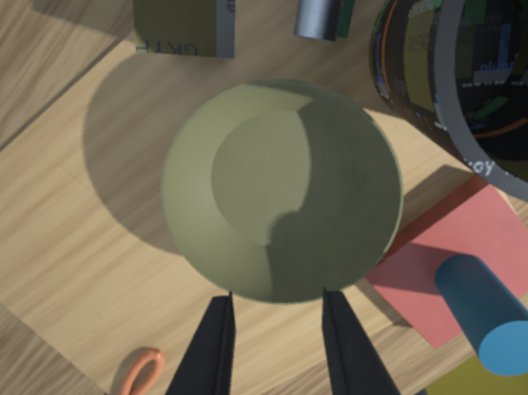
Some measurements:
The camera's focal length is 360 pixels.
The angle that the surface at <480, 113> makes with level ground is 87 degrees.
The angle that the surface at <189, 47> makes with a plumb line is 41 degrees.
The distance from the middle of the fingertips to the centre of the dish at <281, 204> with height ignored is 0.003 m.
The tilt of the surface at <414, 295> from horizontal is 0 degrees.
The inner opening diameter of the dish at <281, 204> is 0.121 m.
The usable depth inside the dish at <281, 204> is 0.032 m.
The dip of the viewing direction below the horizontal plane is 68 degrees.
